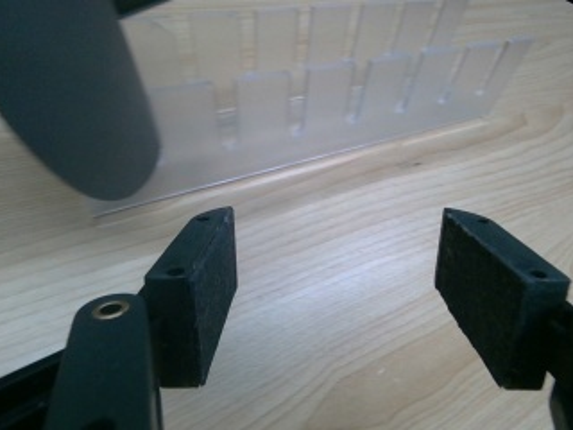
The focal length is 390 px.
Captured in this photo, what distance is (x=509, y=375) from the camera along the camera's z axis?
75 mm

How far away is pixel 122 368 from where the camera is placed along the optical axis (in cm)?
5.5

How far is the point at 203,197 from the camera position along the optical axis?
26.3 centimetres

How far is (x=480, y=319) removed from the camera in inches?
3.34

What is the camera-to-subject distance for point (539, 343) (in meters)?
0.072

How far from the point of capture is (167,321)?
7.4 centimetres

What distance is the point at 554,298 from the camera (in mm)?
70

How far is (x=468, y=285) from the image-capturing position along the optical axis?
0.090 meters
